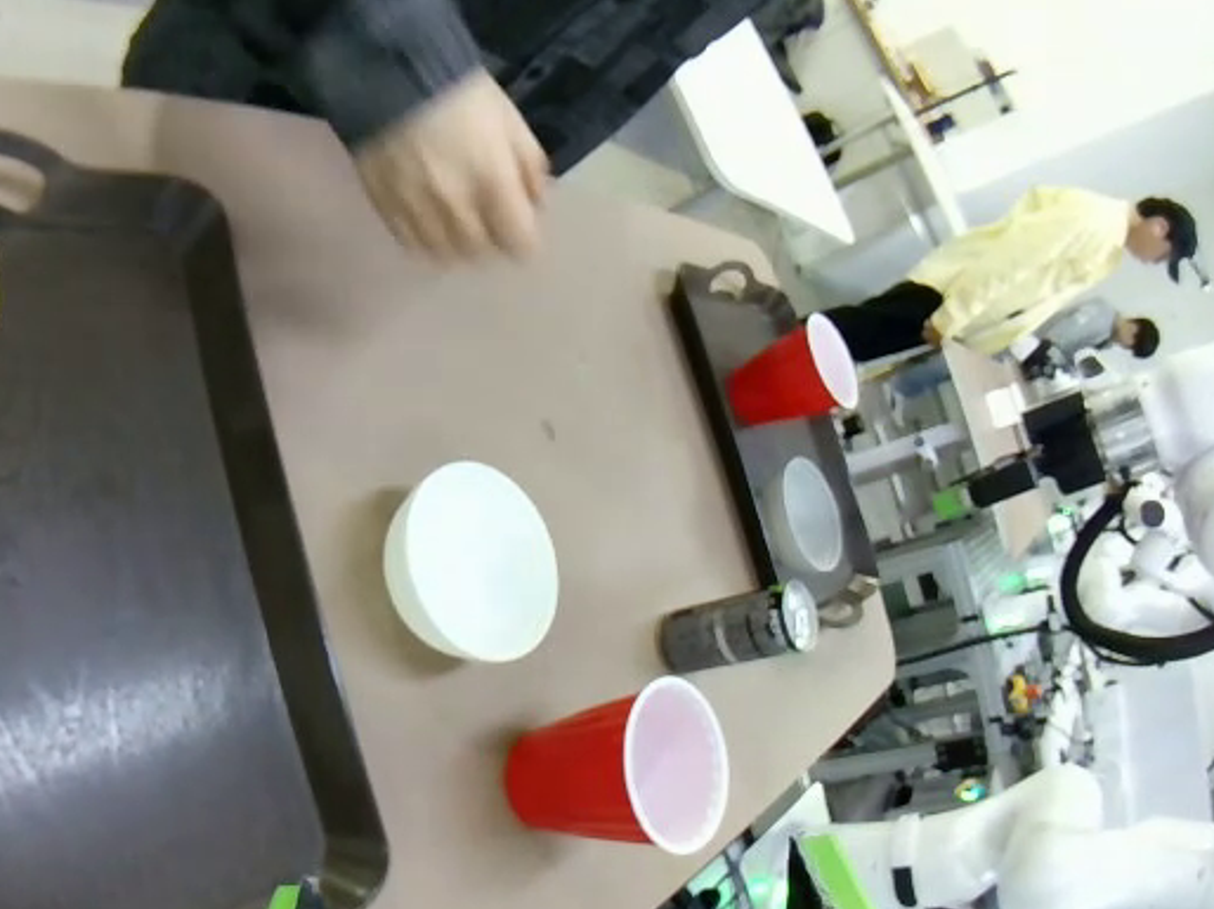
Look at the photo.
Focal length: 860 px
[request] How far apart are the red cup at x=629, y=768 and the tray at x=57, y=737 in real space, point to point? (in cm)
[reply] ~27.2 centimeters
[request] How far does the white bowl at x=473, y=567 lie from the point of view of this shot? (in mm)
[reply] That's 459 millimeters.
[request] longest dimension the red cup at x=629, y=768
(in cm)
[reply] It comes to about 12.4 centimeters.
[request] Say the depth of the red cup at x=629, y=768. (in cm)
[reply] Somewhere near 42.3 centimeters.
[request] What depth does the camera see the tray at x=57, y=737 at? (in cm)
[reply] The tray at x=57, y=737 sits about 31.8 centimeters away.
